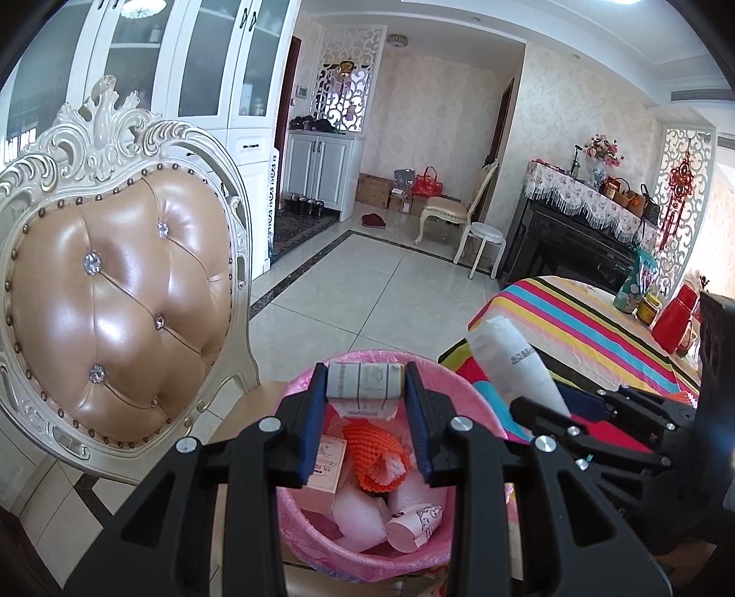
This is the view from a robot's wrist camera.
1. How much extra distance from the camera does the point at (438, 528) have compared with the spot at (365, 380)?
13.5 centimeters
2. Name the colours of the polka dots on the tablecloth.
No polka dots; it's striped.
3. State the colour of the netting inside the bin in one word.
Orange
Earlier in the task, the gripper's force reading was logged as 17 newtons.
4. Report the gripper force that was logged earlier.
The logged gripper force was 17 newtons.
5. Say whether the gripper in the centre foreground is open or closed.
Closed around a small box
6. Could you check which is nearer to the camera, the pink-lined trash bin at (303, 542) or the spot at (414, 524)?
the pink-lined trash bin
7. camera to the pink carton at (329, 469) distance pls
28.9 centimeters
